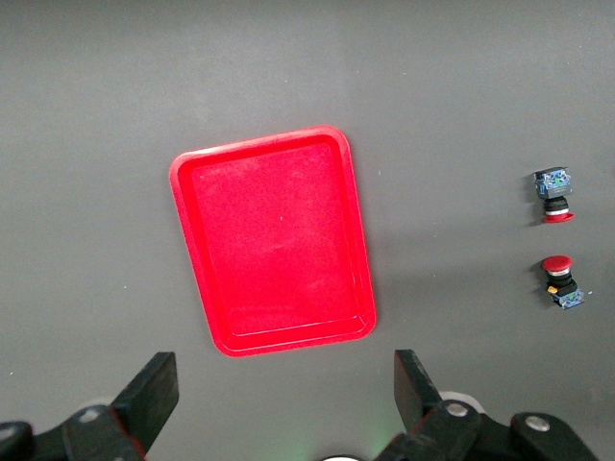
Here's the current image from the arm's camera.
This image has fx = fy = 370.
How far does the camera sit from the spot at pixel 335,32? -> 51.6 centimetres
What is the distance between the camera and the spot at pixel 17,225? -> 59.3 centimetres
Depth reading at the spot at pixel 573,52? -> 51.3 centimetres
In this picture, how far from the camera is the spot at pixel 398,308? -> 60.9 centimetres
What depth does the camera see the spot at pixel 206,103 at? -> 54.2 centimetres
